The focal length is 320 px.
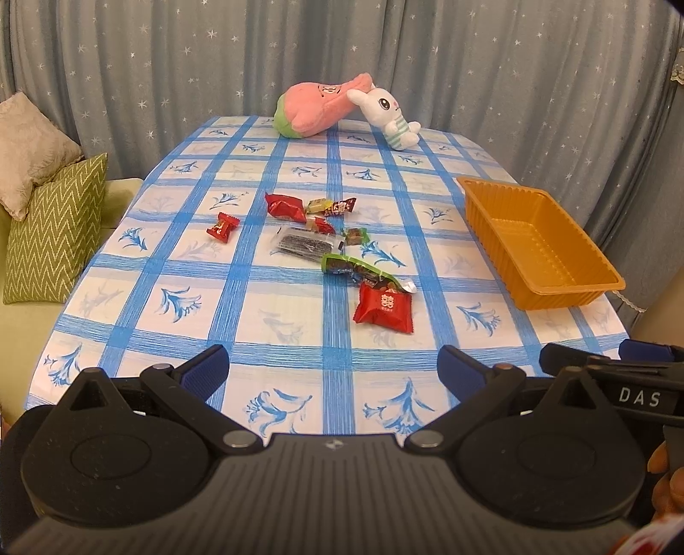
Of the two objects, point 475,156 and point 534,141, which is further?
point 534,141

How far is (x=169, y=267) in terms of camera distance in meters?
0.359

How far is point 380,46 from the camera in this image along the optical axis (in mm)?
708

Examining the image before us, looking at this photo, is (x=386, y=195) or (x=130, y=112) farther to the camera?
(x=130, y=112)

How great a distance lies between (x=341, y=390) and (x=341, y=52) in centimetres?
85.3

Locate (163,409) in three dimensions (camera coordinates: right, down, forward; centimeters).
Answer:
(-4.6, 3.8, 7.2)

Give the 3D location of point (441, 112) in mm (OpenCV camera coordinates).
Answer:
(340, -498, 878)

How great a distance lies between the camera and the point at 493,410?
6.8 cm

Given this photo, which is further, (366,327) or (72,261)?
(72,261)

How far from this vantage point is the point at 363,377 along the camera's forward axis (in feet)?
0.922

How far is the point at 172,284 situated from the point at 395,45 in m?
0.824

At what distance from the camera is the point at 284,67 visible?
2.569 feet

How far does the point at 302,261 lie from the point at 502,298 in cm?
26.0

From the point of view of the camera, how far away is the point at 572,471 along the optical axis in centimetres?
3.9

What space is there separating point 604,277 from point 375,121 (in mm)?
537

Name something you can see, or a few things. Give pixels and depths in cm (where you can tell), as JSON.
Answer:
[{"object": "empty orange tray", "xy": [551, 294], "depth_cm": 29.5}, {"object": "pink plush", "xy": [318, 109], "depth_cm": 62.1}, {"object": "large red packet", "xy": [384, 308], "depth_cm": 31.4}, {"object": "green-edged bag", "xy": [359, 272], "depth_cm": 35.0}, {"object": "dark clear-wrapped bar", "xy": [306, 246]}, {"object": "blue-checked tablecloth", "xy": [240, 299], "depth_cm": 33.6}]

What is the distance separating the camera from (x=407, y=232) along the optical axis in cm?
45.6

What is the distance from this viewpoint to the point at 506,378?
3.20 inches
